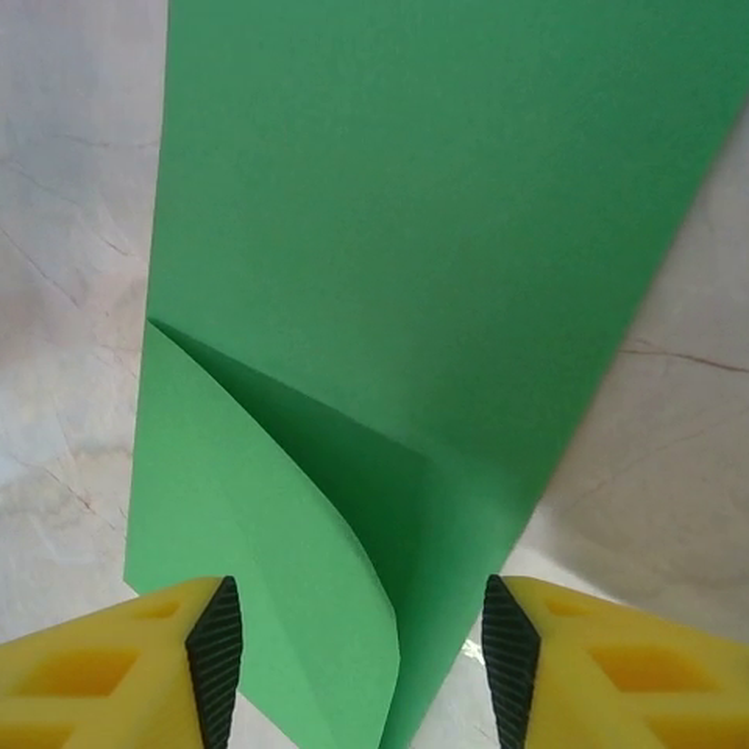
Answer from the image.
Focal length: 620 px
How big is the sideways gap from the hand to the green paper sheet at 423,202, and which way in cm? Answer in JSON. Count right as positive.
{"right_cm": 1.0}
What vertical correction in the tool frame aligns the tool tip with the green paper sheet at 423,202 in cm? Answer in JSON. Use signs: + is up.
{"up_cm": 5.4}
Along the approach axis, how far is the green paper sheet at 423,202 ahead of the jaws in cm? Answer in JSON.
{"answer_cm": 3.1}
